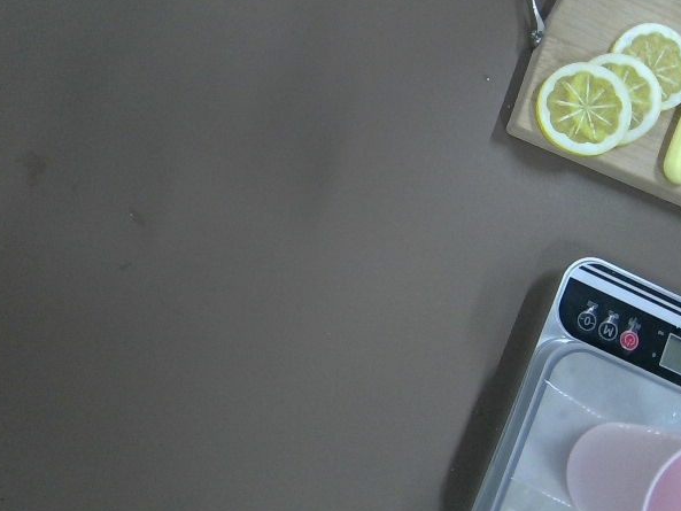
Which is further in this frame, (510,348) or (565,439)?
(510,348)

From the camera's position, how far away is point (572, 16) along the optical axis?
1.133 ft

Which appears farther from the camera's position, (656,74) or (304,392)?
(656,74)

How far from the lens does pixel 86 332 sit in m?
0.31

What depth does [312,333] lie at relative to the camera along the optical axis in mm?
325

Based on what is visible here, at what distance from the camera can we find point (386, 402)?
1.071 ft

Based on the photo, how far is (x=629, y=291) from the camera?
32.8cm

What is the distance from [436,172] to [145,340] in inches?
8.11

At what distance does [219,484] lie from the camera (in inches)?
12.32

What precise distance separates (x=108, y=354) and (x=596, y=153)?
31.8 cm

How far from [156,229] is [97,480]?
0.488 feet

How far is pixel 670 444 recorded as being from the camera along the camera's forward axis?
8.90 inches

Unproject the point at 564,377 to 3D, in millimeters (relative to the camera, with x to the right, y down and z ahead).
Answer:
(127, 69, 302)

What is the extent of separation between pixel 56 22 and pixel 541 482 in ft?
1.28

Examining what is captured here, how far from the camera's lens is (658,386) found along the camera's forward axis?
308 millimetres

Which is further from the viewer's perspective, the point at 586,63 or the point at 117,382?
the point at 586,63

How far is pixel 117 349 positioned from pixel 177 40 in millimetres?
192

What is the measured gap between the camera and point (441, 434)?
328 millimetres

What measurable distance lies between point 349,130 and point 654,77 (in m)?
0.20

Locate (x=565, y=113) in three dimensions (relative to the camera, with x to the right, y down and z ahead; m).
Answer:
(0.140, -0.089, 0.332)

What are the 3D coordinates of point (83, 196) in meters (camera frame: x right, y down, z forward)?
(-0.153, -0.035, 0.318)
